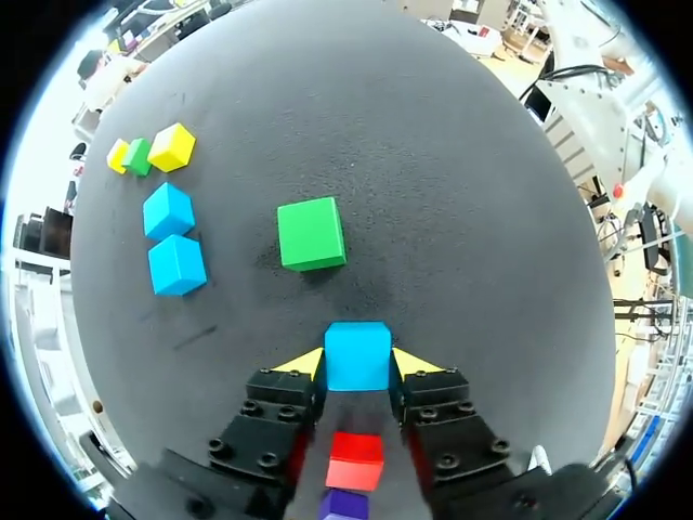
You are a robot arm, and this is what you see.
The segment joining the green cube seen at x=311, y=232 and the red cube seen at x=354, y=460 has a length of 5in.
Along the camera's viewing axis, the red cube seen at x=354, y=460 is 4in out.
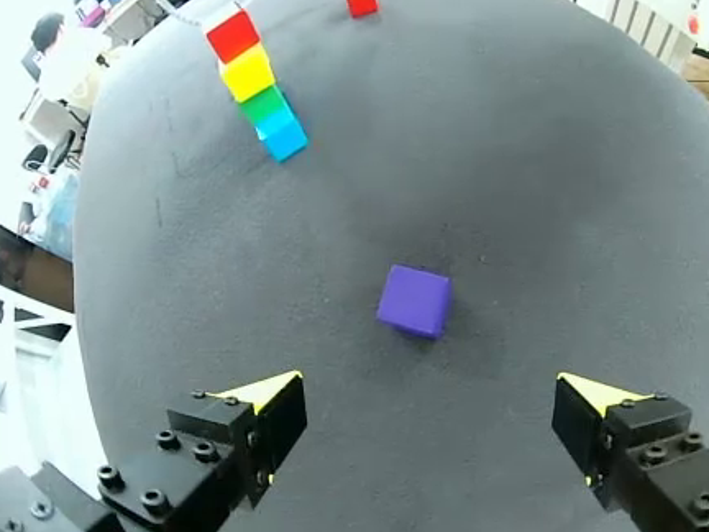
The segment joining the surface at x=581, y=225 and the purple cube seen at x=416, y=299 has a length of 5in.
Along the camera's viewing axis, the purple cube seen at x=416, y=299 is 7in out.
